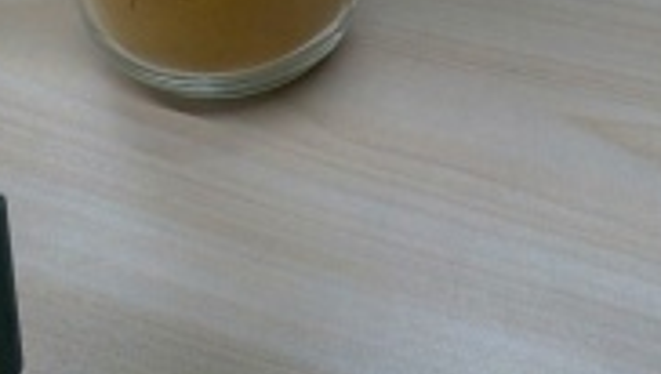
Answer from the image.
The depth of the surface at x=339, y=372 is 18.0cm.
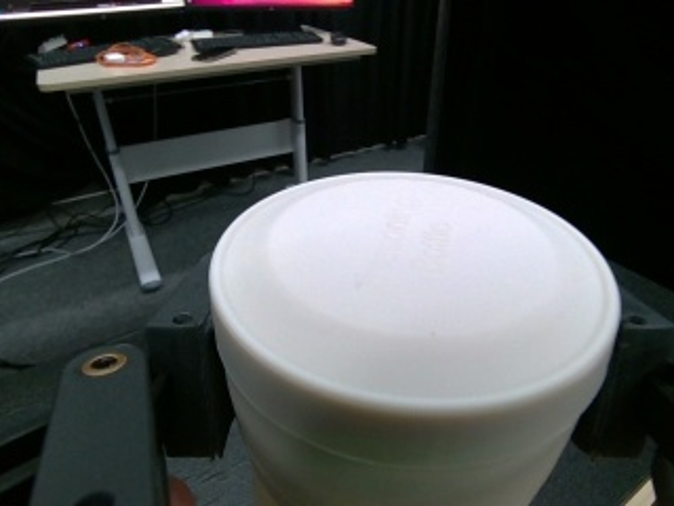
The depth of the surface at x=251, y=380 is 6.2cm.
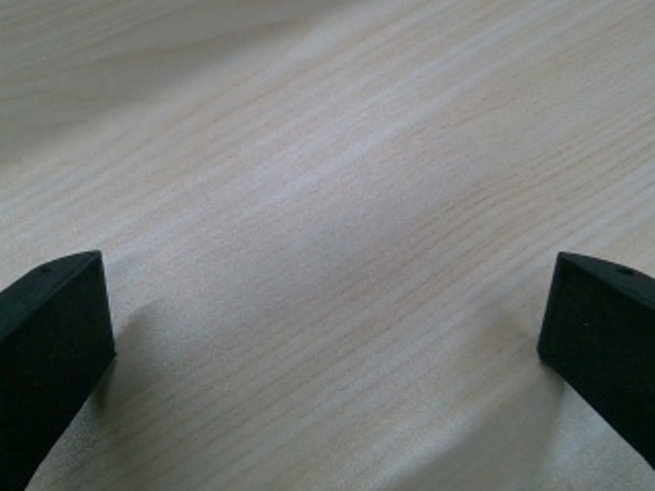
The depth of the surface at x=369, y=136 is 17.1cm.
